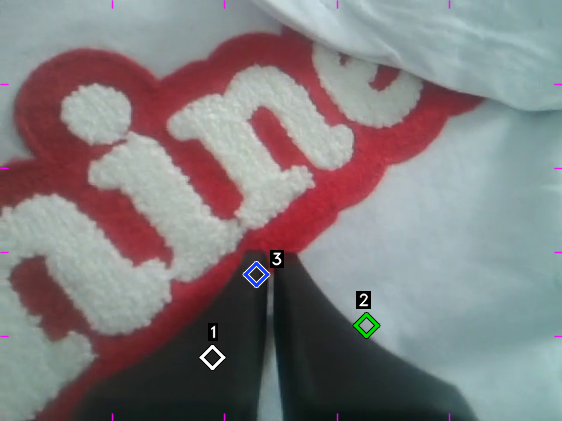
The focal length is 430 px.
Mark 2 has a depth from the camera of 125 mm.
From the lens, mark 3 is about 99 mm away.
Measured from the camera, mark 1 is 65 mm away.
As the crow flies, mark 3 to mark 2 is 45 mm.
